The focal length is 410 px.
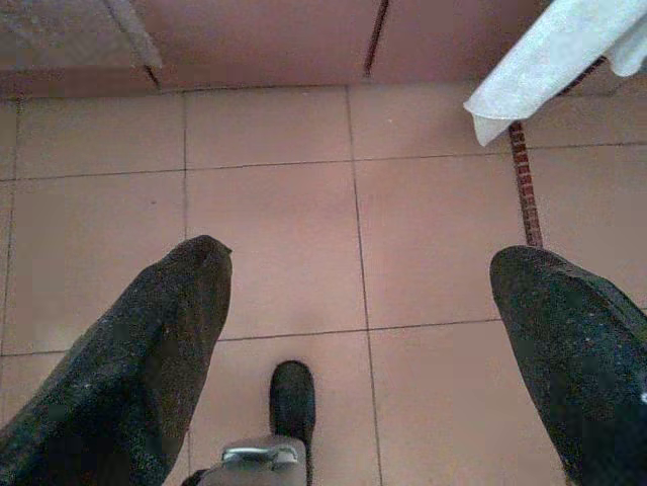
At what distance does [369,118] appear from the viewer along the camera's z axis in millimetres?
726

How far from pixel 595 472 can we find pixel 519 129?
0.778m

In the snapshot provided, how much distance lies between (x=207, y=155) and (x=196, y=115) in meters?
0.074

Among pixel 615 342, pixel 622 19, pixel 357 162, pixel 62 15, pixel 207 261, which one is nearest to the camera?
pixel 615 342

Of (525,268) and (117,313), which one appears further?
(525,268)

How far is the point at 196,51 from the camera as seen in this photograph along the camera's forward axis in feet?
1.995

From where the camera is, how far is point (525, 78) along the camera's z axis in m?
0.498

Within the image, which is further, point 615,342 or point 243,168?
point 243,168

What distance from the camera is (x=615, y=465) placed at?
6.1 centimetres

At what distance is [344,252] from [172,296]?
61.7 cm

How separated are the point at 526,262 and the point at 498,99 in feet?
1.741

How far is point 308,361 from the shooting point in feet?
2.123

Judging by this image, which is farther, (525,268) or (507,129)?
(507,129)

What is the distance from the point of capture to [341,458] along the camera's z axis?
62.6cm

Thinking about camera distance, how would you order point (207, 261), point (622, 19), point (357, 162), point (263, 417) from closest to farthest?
point (207, 261), point (622, 19), point (263, 417), point (357, 162)

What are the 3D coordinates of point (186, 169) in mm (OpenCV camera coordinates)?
(-228, -115, 692)

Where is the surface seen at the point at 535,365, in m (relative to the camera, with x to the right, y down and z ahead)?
(0.043, 0.026, 0.081)

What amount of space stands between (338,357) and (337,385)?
42 millimetres

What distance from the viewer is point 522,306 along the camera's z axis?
0.085 meters

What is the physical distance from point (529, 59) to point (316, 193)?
364mm

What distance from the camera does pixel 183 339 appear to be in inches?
2.80

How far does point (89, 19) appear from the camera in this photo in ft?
1.680

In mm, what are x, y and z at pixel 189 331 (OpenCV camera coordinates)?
(-24, 17, 74)
